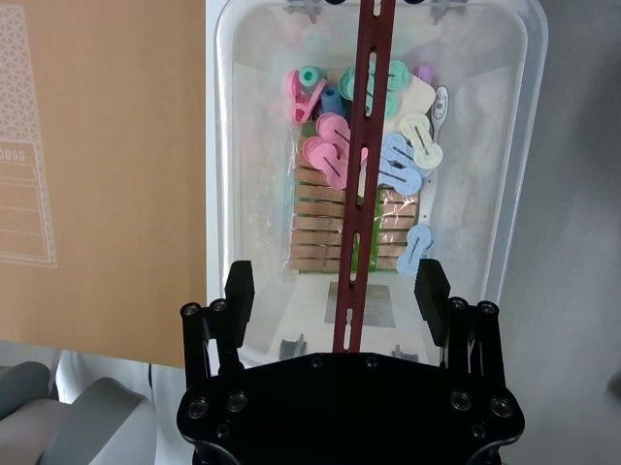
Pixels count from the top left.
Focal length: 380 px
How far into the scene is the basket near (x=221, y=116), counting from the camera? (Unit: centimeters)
26.2

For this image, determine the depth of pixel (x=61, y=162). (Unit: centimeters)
47.8

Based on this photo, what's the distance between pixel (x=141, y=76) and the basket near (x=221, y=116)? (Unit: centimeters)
23.8

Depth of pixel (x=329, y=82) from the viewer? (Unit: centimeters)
36.3

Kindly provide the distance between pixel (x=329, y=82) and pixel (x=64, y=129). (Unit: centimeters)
33.6

